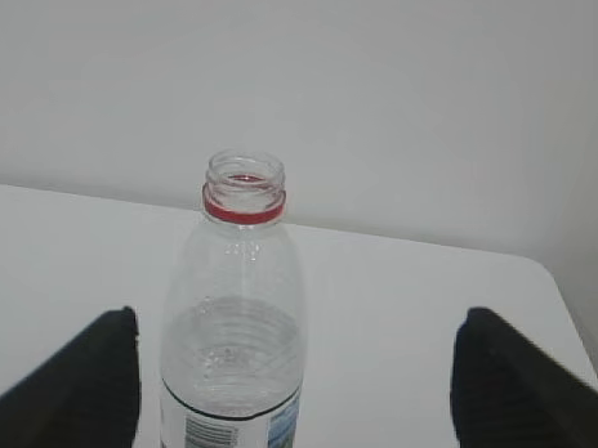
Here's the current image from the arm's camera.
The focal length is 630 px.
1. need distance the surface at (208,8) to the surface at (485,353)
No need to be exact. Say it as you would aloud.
nineteen inches
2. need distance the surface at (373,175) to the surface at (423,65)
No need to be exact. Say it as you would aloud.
four inches
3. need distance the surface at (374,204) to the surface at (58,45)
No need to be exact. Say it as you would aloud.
twelve inches
